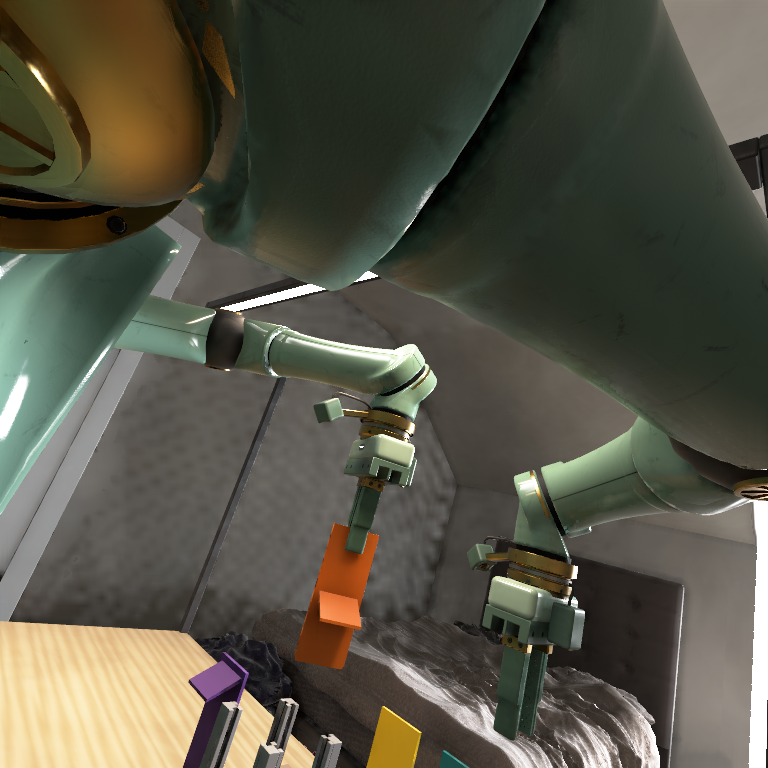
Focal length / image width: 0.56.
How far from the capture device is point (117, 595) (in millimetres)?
2098

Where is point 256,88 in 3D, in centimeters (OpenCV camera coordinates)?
(-1.7, -4.0, 6.0)

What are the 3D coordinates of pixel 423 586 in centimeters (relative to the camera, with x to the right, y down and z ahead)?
(32.9, 168.9, 371.2)

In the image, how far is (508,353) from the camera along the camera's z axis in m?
2.88

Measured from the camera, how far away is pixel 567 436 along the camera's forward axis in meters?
2.97

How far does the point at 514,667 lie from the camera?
0.42 metres

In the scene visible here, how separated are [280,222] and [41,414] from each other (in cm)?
14.0

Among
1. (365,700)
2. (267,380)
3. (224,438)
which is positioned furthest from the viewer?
(267,380)

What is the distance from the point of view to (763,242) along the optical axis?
0.399ft

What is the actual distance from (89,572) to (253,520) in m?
0.82

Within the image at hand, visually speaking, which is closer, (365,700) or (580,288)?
(580,288)

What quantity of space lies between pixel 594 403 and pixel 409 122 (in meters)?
2.93

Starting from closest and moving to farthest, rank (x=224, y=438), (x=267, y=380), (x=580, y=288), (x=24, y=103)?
(x=24, y=103) → (x=580, y=288) → (x=224, y=438) → (x=267, y=380)

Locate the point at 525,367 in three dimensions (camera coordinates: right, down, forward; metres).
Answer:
(0.909, -0.106, 2.858)

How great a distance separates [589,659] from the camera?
9.124 ft

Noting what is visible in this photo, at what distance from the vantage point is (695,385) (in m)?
0.14

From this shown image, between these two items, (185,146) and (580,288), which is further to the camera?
(580,288)

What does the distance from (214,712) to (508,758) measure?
1202 mm

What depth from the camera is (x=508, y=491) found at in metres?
3.67

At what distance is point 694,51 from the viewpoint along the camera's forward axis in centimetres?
117.9

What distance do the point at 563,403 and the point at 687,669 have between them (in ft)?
5.41

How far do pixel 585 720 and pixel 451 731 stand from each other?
0.82 m

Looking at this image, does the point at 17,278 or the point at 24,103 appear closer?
the point at 24,103
